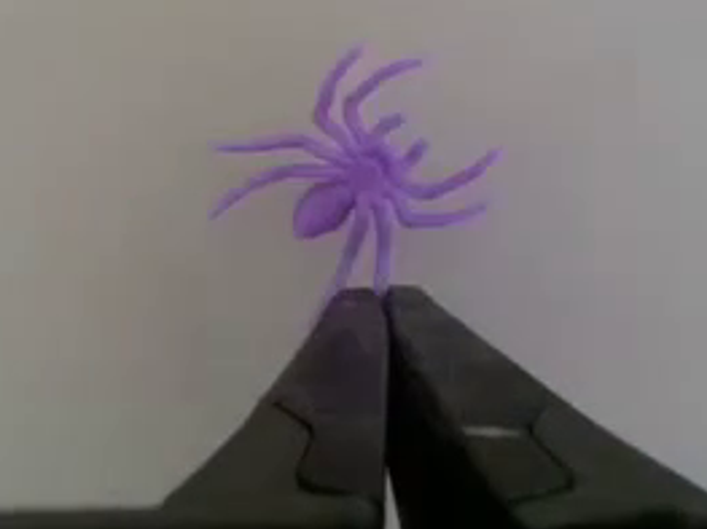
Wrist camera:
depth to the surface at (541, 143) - 127 mm
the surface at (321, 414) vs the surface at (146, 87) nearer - the surface at (321, 414)
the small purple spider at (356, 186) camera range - 125 mm
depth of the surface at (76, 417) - 125 mm
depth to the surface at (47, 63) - 121 mm
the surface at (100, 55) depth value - 122 mm
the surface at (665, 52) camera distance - 127 mm
